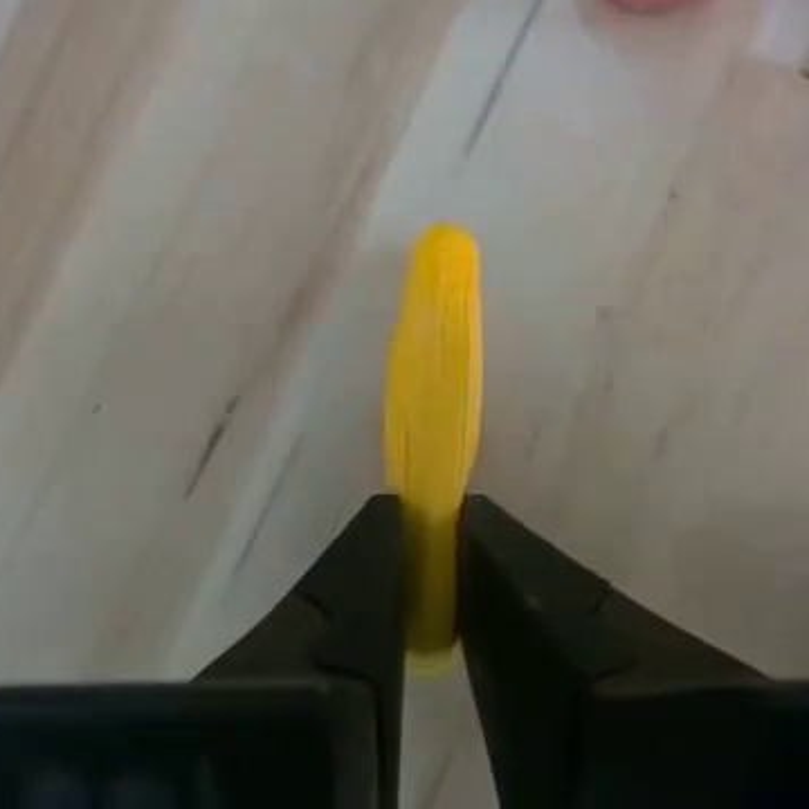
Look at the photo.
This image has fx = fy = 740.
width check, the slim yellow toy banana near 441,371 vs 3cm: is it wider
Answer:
No.
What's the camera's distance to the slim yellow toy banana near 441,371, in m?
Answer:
0.10m.
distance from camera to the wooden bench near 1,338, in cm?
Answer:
12cm.
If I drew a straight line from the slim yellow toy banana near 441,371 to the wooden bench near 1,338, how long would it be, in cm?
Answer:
7cm.
